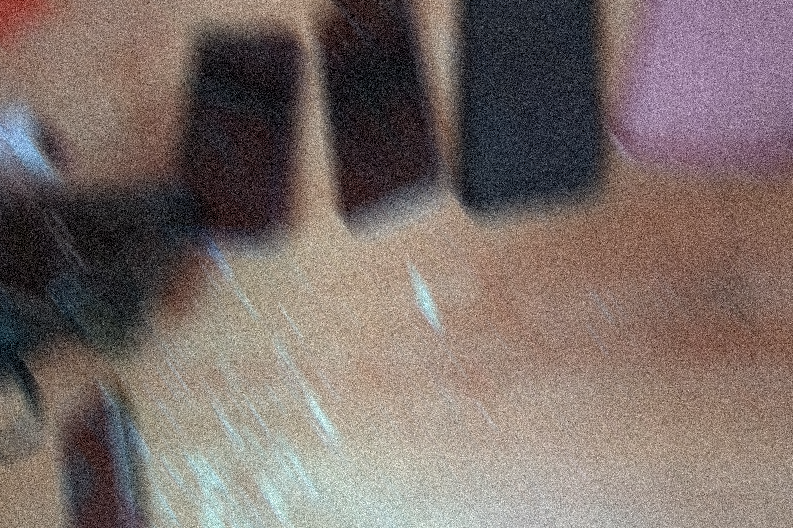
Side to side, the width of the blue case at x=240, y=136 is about 80 millimetres.
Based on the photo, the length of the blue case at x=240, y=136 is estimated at 147 millimetres.
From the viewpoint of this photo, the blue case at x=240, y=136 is 305 millimetres away.
